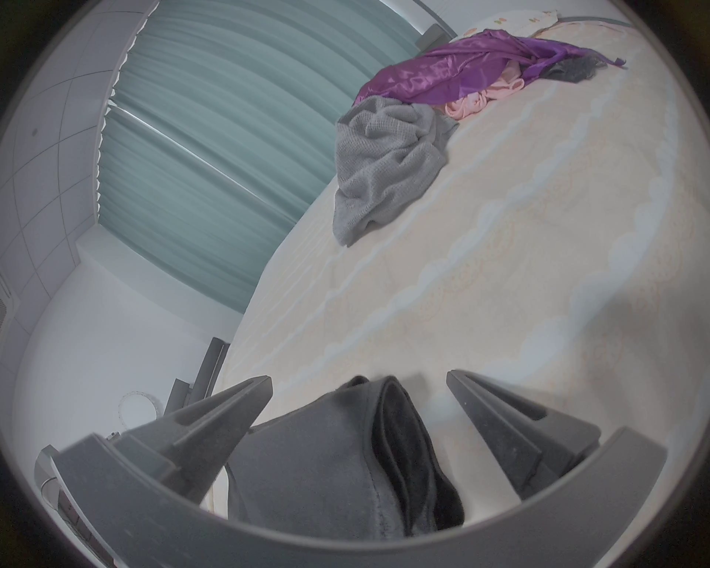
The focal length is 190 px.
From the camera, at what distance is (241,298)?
2180 millimetres

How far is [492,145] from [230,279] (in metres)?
2.394

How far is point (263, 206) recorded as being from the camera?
1.427 m

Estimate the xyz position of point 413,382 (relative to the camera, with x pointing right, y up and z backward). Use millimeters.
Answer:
(33, -55, -98)

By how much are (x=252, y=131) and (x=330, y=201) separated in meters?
1.083

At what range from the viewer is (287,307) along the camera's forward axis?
363 mm

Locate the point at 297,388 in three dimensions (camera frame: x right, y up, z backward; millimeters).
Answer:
(-62, -113, -187)

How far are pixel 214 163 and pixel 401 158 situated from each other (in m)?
1.693

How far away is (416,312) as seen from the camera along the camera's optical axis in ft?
0.400

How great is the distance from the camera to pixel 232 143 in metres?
1.055

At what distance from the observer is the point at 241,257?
1.769m

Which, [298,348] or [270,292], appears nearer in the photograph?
[298,348]

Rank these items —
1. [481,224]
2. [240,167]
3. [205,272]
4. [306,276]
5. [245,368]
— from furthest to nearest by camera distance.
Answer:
[205,272]
[240,167]
[245,368]
[306,276]
[481,224]

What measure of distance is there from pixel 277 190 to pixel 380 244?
1.481 meters

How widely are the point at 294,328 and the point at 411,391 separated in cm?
22.0

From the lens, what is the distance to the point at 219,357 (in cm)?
192.7

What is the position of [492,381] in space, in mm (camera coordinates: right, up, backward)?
(61, -43, -68)

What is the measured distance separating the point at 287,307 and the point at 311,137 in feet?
4.280

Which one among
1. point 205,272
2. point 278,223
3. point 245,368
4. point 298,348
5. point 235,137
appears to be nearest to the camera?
point 298,348

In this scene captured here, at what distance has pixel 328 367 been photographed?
165mm

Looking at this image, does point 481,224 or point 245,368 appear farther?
point 245,368

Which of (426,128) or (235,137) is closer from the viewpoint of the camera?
(426,128)

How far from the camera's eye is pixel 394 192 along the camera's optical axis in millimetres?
179
